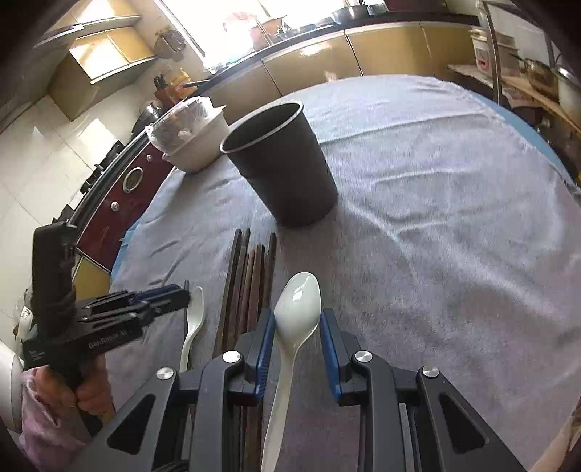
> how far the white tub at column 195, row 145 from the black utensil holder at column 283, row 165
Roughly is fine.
They're about 14 inches apart.
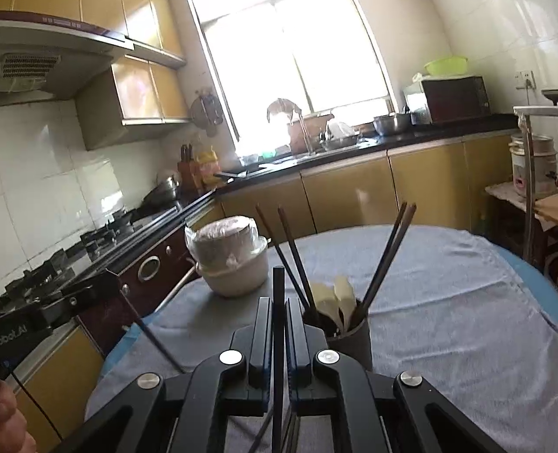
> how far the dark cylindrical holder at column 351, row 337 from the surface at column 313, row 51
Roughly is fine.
They're about 74 inches apart.
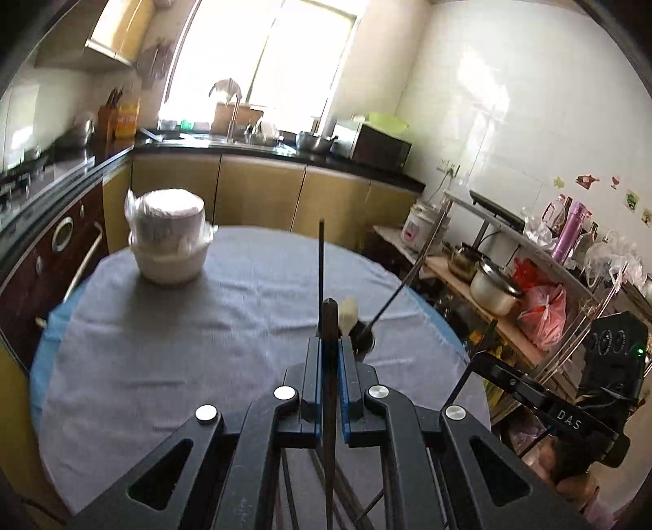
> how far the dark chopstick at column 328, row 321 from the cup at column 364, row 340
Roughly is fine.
They're about 9 inches apart.
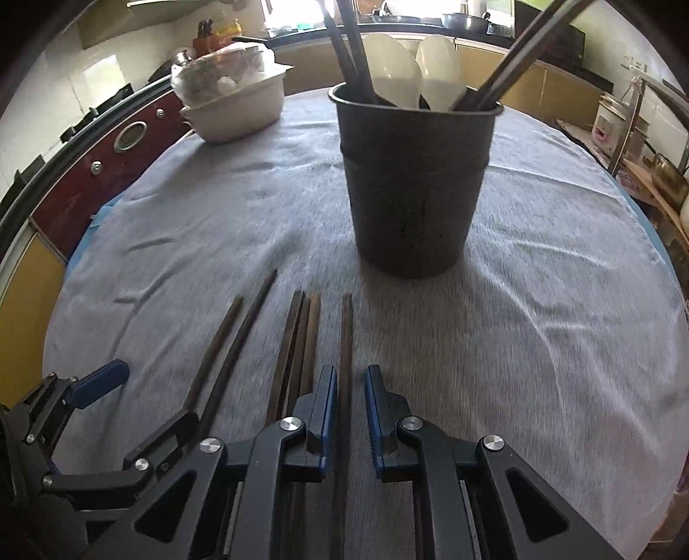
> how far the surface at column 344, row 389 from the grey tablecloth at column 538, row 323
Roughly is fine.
They're about 5 inches apart.
